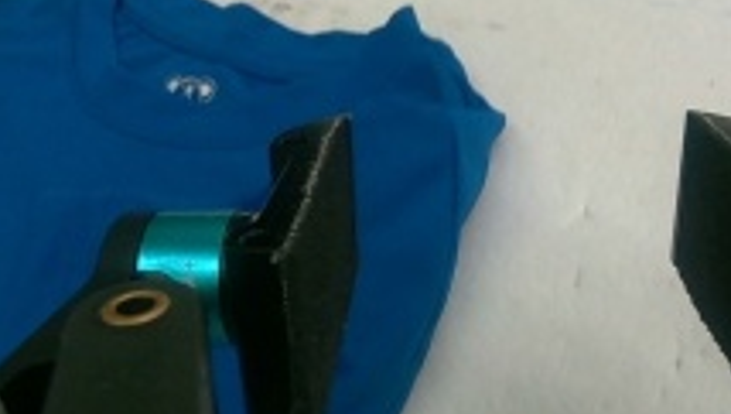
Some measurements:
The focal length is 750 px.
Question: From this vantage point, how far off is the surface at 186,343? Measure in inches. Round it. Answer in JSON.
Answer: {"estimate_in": 3}

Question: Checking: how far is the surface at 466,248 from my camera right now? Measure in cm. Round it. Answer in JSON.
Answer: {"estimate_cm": 18}

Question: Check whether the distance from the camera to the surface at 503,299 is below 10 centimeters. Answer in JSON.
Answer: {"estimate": false}

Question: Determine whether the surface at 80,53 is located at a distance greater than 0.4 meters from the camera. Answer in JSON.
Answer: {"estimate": false}

